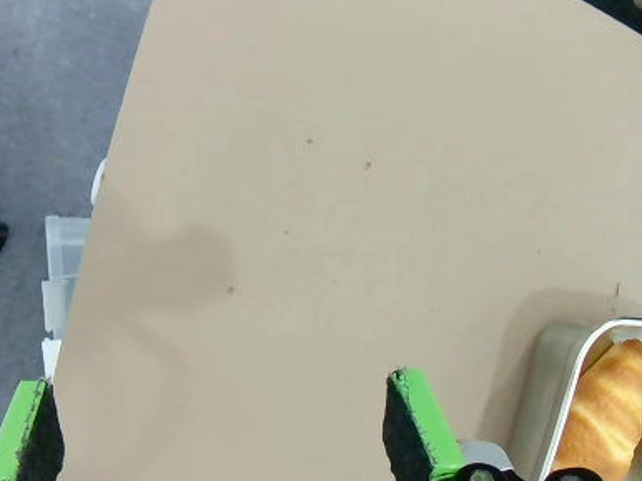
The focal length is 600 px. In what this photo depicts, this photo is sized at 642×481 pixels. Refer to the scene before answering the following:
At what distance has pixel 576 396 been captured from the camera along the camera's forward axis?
329mm

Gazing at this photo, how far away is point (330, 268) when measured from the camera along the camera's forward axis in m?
0.309

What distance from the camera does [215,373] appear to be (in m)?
0.299

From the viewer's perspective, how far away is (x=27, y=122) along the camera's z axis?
3.423 feet

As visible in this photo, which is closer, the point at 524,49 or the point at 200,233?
the point at 200,233

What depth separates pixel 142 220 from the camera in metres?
0.284

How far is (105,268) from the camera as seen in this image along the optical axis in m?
0.281

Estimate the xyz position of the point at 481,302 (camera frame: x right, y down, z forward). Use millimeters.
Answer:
(91, 35, 333)

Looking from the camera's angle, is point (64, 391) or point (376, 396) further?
point (376, 396)

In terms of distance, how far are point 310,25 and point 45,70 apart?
36.81 inches

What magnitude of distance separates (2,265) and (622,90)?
108.6 cm

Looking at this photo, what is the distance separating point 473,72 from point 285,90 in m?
0.107

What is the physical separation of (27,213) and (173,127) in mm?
918

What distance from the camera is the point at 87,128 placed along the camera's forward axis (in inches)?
42.28

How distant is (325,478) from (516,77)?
250 mm

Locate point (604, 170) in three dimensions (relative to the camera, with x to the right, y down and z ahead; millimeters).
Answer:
(178, -42, 349)

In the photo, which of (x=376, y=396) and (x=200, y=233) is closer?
(x=200, y=233)

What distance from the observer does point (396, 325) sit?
1.055 ft

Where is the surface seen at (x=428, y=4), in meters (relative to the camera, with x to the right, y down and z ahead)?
(0.061, -0.128, 0.310)

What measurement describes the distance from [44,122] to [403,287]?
96.0 cm

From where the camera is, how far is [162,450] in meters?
0.296
